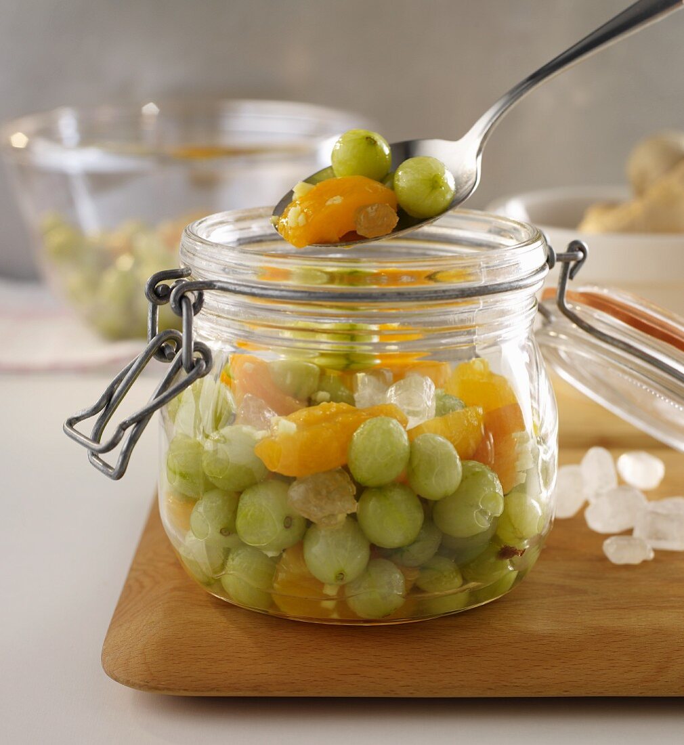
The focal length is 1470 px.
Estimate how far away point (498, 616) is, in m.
0.392
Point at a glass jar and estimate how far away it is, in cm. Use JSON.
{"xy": [361, 421], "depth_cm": 36.4}
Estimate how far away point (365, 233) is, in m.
0.399
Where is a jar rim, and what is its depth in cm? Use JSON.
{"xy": [371, 263], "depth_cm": 36.8}
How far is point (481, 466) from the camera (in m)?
0.371
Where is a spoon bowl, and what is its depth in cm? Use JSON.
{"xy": [404, 150], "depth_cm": 45.8}
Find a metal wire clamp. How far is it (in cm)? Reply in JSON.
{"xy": [202, 357], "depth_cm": 37.7}
